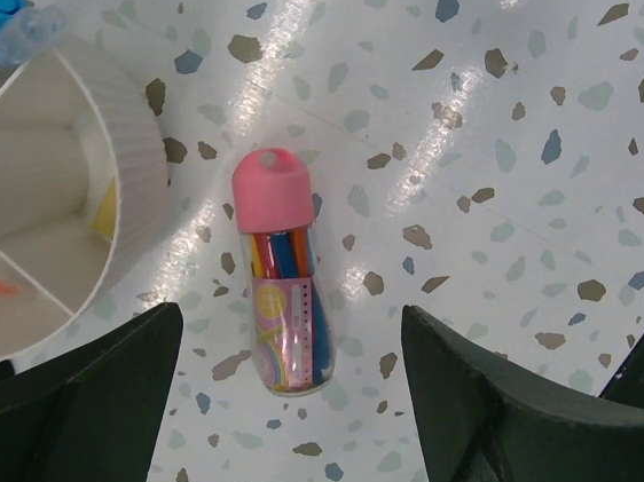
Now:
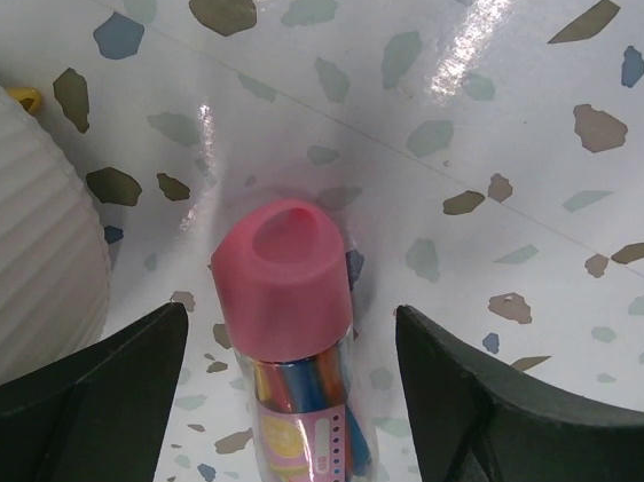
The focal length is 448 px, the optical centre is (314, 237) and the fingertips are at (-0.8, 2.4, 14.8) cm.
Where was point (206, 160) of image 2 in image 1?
[229, 133]
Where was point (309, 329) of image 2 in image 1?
[288, 210]
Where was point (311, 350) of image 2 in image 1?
[289, 225]
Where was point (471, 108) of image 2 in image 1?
[377, 104]
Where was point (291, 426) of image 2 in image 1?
[275, 289]
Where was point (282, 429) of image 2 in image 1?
[268, 293]
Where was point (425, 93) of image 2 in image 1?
[352, 95]
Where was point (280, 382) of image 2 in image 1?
[269, 253]
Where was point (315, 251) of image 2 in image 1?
[294, 166]
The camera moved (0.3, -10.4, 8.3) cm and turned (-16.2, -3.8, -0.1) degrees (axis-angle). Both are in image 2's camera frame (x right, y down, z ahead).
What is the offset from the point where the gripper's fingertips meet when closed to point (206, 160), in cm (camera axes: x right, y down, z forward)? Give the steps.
Same point in image 1: (229, 133)
Lens distortion: small
With the camera's turn undone = (229, 133) rotated by (16.2, 3.8, 0.1) degrees = (252, -12)
Disparity in y = -12 - 160 = -172 px
Pixels from centre = -12 - 237 = -249 px
Depth = (focal length × move down - pixels from centre × move ahead) / disparity = (448 × (-10.4) - (-249) × 8.3) / (-172) = (-4659.2 - (-2066.7)) / (-172) = -2592.5 / (-172) = 15.1 cm
Right of the camera = (x - centre x) × depth / focal length = (206 - 314) × 15.1 / 448 = -3.6 cm
Down from the camera = (y - centre y) × depth / focal length = (160 - 237) × 15.1 / 448 = -2.6 cm
From the fingertips = (right, down, depth) - fingertips = (-3.6, -2.6, 15.1) - (-0.8, 2.4, 14.8) = (-2.8, -5.0, 0.3) cm
Between the fingers? no
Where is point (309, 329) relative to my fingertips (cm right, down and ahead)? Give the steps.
Same point in image 1: (288, 210)
Lens distortion: small
With the camera's turn undone = (288, 210) rotated by (16.2, 3.8, 0.1) degrees = (317, 77)
Disparity in y = 77 - 329 = -252 px
Pixels from centre = 77 - 237 = -160 px
Depth = (focal length × move down - pixels from centre × move ahead) / disparity = (448 × (-10.4) - (-160) × 8.3) / (-252) = (-4659.2 - (-1328)) / (-252) = -3331.2 / (-252) = 13.2 cm
Right of the camera = (x - centre x) × depth / focal length = (309 - 314) × 13.2 / 448 = -0.1 cm
Down from the camera = (y - centre y) × depth / focal length = (329 - 237) × 13.2 / 448 = 2.7 cm
From the fingertips = (right, down, depth) - fingertips = (-0.1, 2.7, 13.2) - (-0.8, 2.4, 14.8) = (0.7, 0.3, -1.6) cm
Between the fingers? maybe
